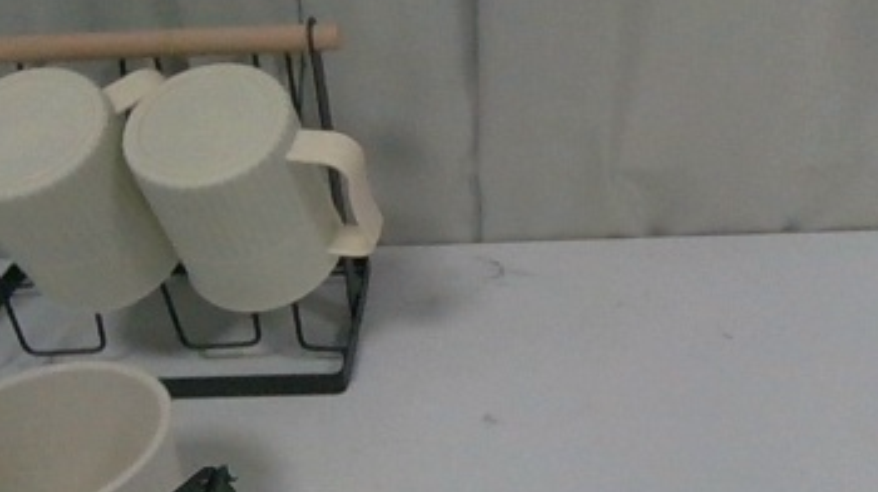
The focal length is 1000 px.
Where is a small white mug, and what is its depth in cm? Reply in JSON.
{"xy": [227, 166], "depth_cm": 42.4}
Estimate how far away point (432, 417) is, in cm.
50.8
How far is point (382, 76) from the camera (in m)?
0.567
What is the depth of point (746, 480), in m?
0.465
